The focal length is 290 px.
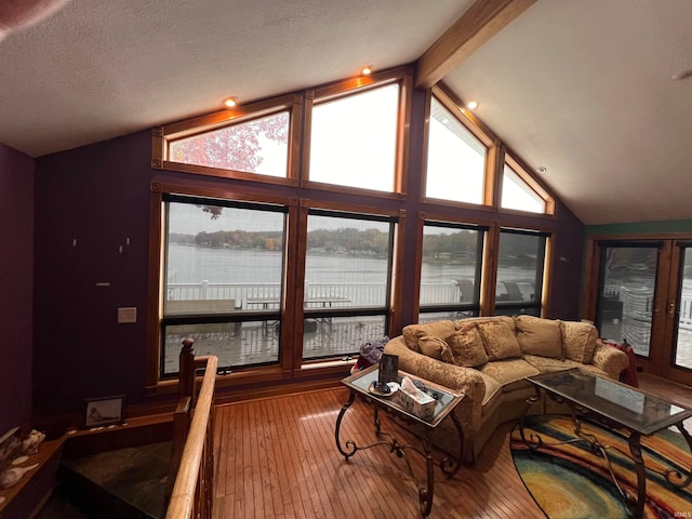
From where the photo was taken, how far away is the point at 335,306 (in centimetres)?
338

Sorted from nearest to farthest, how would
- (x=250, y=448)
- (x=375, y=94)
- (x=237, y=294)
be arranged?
(x=250, y=448) → (x=237, y=294) → (x=375, y=94)

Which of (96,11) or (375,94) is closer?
(96,11)

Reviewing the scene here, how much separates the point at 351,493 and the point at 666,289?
192 inches

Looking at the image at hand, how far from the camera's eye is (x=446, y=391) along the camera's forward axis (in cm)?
205

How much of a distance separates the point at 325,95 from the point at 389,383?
9.79 feet

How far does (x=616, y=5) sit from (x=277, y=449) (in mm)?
4220

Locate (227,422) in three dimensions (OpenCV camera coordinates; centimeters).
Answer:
(-106, 146, 256)

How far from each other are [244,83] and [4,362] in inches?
109

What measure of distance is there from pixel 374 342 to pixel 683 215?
4315 millimetres

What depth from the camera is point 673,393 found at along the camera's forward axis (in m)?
3.43

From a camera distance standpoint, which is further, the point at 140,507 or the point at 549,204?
the point at 549,204

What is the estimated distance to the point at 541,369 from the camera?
115 inches

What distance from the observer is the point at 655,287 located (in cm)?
397

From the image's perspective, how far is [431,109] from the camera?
12.4 feet

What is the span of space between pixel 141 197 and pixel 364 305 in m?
2.54

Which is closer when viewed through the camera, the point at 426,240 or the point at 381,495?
the point at 381,495

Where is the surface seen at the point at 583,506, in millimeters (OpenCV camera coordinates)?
(1479, 1540, 1782)

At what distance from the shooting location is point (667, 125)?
9.07 feet

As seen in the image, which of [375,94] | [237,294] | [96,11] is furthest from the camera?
[375,94]

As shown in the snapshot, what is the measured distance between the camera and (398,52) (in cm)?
304

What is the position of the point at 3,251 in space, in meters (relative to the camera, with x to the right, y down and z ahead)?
(-2.39, -0.06, 2.00)

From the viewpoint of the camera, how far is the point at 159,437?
2.60 meters
